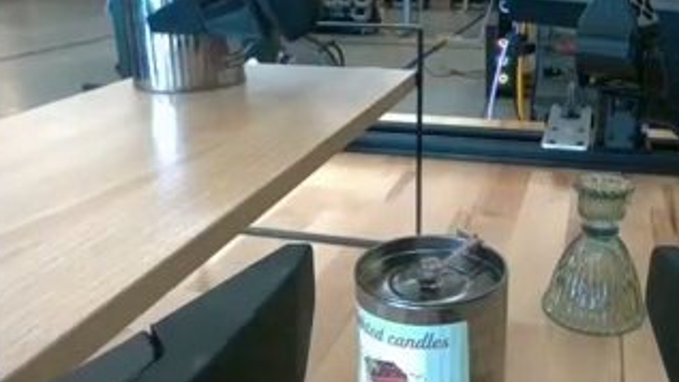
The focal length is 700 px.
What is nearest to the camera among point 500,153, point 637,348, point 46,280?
point 46,280

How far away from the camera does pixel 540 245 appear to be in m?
0.527

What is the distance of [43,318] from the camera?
8.95 inches

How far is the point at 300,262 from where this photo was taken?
99 millimetres

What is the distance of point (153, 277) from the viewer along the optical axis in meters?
0.251

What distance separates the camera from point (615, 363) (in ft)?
1.282

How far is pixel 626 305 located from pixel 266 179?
251 millimetres

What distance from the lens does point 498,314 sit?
1.016ft

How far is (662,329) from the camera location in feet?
0.317

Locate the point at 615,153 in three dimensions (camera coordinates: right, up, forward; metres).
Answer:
(0.281, 0.038, 0.676)

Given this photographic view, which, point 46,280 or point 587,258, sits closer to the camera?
point 46,280

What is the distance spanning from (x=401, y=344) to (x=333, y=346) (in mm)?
119

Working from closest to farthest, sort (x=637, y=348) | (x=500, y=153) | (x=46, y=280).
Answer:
(x=46, y=280)
(x=637, y=348)
(x=500, y=153)

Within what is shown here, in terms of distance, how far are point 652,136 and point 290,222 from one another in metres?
0.403

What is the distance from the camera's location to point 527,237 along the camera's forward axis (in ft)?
1.766

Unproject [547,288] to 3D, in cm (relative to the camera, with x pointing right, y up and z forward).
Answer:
(13.2, -6.2, 43.2)

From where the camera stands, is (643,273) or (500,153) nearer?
(643,273)

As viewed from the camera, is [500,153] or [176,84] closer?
[176,84]

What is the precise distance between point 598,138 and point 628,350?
1.132ft

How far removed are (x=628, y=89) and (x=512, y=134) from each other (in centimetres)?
14.4

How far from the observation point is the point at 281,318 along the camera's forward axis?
8.9 centimetres

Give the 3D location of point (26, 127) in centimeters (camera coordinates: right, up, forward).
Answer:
(-17.3, 3.6, 40.8)

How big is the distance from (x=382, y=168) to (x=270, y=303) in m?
0.611
